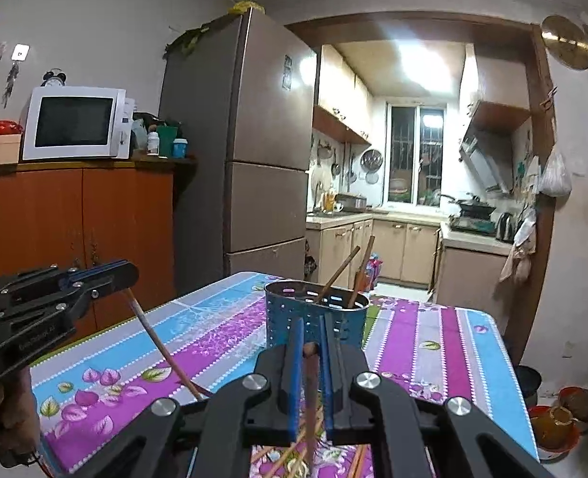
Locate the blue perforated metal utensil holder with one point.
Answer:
(315,321)

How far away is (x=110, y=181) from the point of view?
85.4 cm

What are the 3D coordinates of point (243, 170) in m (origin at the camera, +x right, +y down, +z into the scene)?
(-0.193, -0.263, 1.093)

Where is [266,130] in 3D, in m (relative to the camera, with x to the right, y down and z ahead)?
(-0.119, -0.451, 1.164)

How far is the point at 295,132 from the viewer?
1.341 m

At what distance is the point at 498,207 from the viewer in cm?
205.4

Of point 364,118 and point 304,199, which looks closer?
point 304,199

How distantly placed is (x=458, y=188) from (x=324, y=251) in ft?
7.046

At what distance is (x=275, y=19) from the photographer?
5.205ft

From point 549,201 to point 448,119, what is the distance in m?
2.536

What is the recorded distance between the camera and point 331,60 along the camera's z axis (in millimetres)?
2128

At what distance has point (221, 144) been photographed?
42.22 inches

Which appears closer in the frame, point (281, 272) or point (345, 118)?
point (281, 272)

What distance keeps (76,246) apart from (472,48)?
2.312 meters

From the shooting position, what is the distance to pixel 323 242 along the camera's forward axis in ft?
6.543

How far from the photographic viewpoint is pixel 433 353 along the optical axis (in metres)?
0.471

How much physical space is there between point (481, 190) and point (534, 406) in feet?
8.367

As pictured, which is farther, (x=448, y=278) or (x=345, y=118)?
(x=345, y=118)
